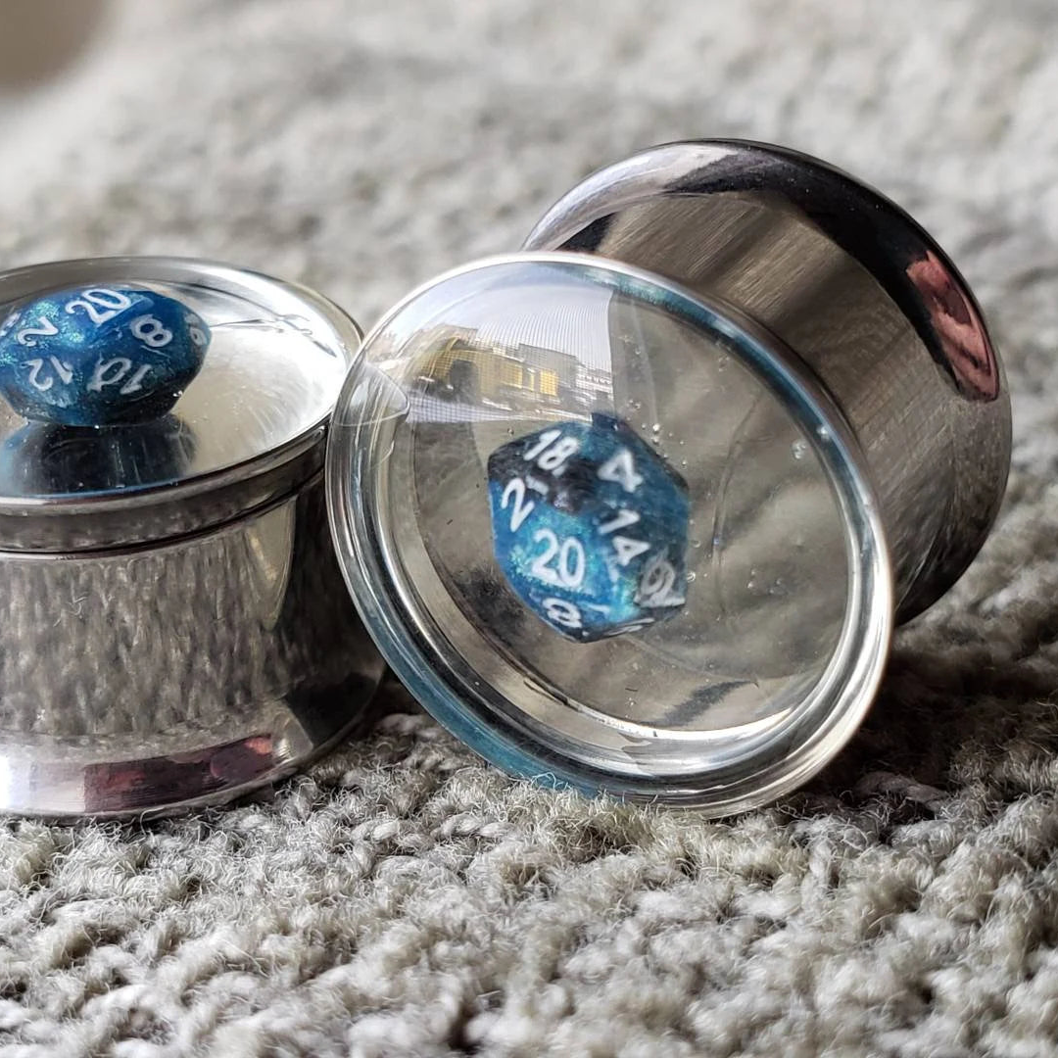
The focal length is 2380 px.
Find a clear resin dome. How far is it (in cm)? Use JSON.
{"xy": [607, 534], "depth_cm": 9.8}
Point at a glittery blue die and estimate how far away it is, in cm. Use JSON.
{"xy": [591, 526], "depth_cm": 9.8}
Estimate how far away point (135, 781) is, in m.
0.105
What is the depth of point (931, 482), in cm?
9.9
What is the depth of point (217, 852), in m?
0.103
